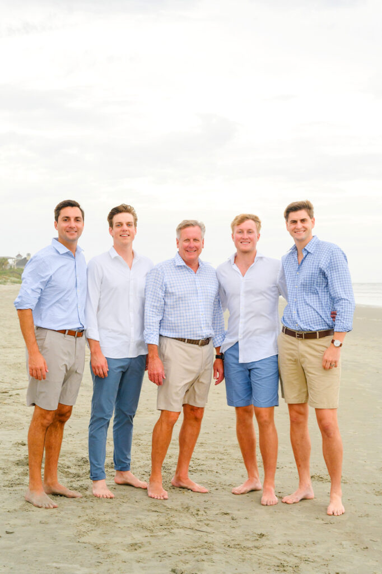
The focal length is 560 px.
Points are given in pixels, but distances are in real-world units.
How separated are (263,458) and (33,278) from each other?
220 cm

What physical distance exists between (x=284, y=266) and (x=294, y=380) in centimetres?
88

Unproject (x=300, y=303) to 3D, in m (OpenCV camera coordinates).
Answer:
(0.81, 0.12, 4.14)

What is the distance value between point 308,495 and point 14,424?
319cm

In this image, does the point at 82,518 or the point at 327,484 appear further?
the point at 327,484

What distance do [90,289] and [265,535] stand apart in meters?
2.07

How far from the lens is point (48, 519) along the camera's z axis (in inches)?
143

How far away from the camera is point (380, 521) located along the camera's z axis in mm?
3850

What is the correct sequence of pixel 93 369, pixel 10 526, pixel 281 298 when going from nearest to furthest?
pixel 10 526, pixel 93 369, pixel 281 298

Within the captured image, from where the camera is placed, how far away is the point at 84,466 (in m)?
4.85

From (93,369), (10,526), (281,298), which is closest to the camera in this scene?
(10,526)

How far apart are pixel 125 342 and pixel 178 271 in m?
0.68

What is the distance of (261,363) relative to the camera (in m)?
4.30

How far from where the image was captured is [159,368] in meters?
4.20

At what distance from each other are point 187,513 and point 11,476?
59.1 inches

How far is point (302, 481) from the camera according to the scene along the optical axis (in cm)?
432

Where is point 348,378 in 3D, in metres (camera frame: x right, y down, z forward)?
(2.64, 1.53, 9.41)

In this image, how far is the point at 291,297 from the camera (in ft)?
13.8

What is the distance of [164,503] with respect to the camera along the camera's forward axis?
13.4ft

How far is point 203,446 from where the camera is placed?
18.5ft

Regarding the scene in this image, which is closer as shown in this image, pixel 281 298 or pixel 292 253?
pixel 292 253

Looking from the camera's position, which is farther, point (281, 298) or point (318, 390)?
point (281, 298)

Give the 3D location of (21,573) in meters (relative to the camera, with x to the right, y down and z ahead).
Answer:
(-0.87, 1.47, 2.88)
